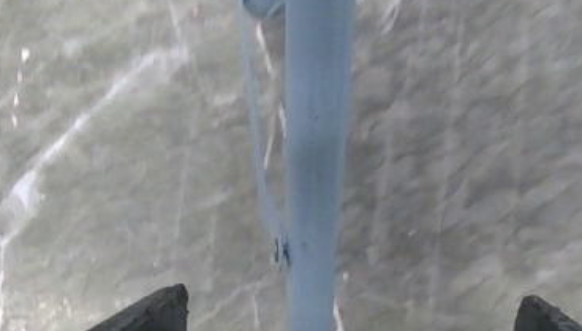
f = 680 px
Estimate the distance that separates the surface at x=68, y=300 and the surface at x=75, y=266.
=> about 0.014 metres
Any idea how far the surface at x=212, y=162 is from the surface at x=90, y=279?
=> about 0.071 metres
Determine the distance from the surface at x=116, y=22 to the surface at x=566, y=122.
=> about 0.216 metres
